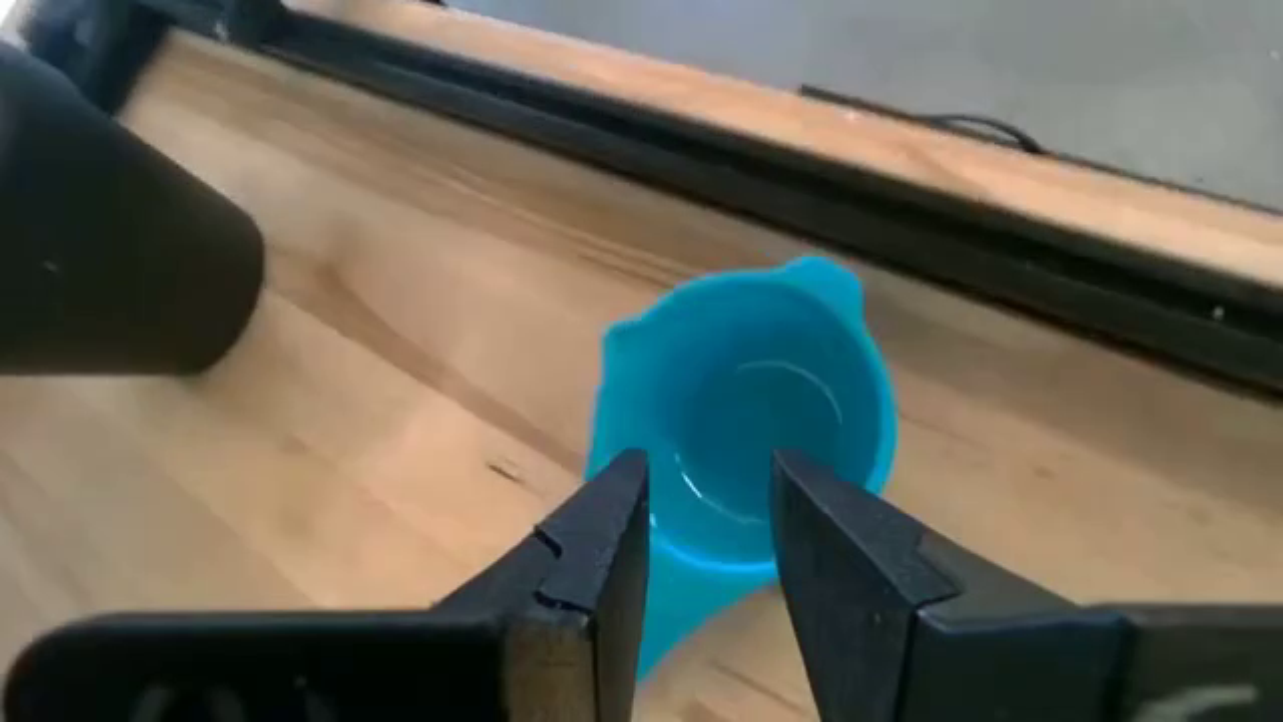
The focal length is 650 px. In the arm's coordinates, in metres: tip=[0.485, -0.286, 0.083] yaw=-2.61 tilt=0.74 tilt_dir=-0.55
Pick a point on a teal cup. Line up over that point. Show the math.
Teal cup: pixel (746, 436)
Going straight down, the gripper lands at: (803, 504)
Offset right in the picture ≈ -0.010 m
Offset up in the picture ≈ 0.018 m
Picture right, in the arm's axes = (cos(yaw), sin(yaw)) = (cos(-2.61), sin(-2.61)) = (-0.862, -0.507)
Picture up, in the arm's axes = (-sin(yaw), cos(yaw)) = (0.507, -0.862)
Move = offset right · picture right + offset up · picture up = -0.010 · (-0.862, -0.507) + 0.018 · (0.507, -0.862) = (0.018, -0.010) m
New position = tip + move = (0.485, -0.286) + (0.018, -0.010) = (0.503, -0.296) m
Distance to move = √(0.018² + (-0.010)²) = 0.021 m
Lined up before the move (within 0.02 m)? 0.021 ≥ 0.02, so no
